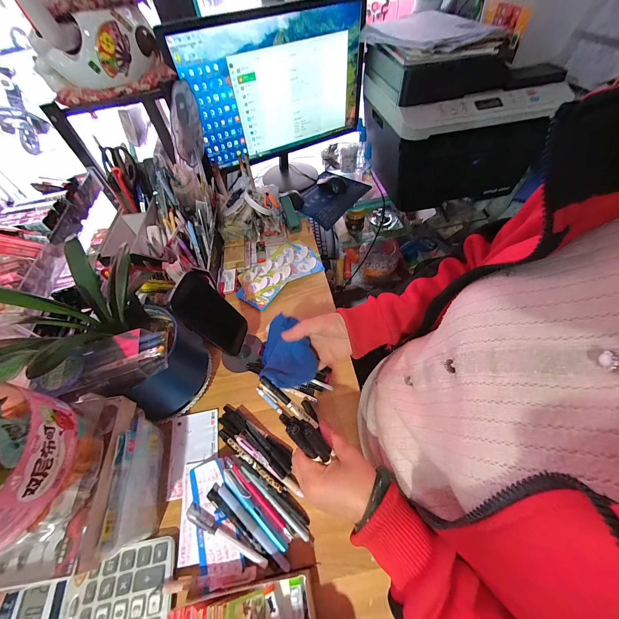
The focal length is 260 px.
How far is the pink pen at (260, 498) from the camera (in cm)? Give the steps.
Opposite edges: (225, 456), (291, 540)
True span across the line of sight: about 16.3 cm
Apparent span = sqrt((291 - 225)^2 + (540 - 456)^2) = 107 px
Distance from the camera = focal length * true span / apparent span = 260 * 16.3 / 107 = 39.6 cm
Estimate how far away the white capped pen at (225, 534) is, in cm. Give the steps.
Opposite edges: (187, 508), (267, 566)
True span across the line of sight: about 13.9 cm
Apparent span = sqrt((267 - 187)^2 + (566 - 508)^2) = 99 px
Distance from the camera = focal length * true span / apparent span = 260 * 13.9 / 99 = 36.5 cm
